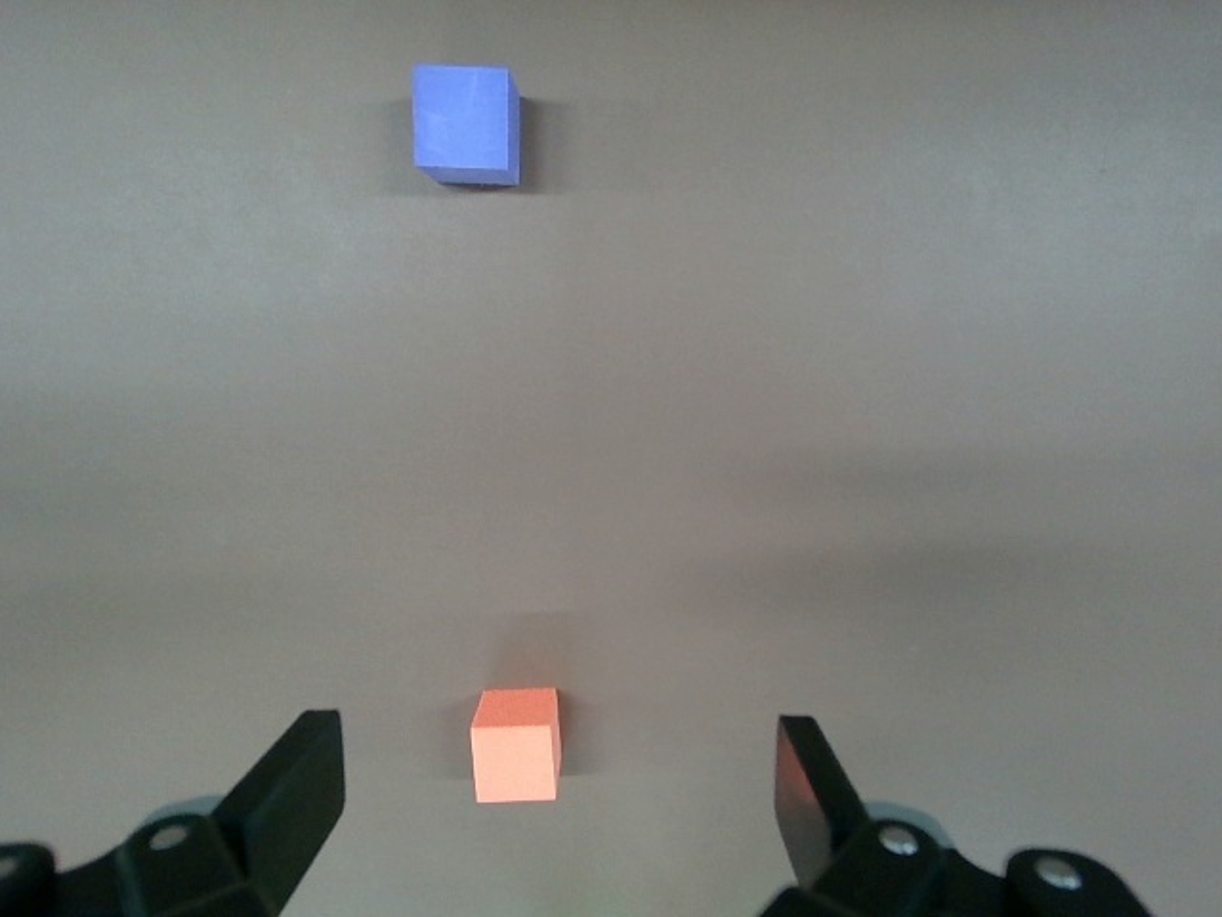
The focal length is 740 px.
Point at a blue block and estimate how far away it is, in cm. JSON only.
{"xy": [464, 106], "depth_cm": 45.4}
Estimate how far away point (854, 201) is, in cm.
52.7
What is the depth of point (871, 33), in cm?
50.6
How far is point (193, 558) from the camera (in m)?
0.57
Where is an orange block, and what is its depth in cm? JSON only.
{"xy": [516, 726], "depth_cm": 54.7}
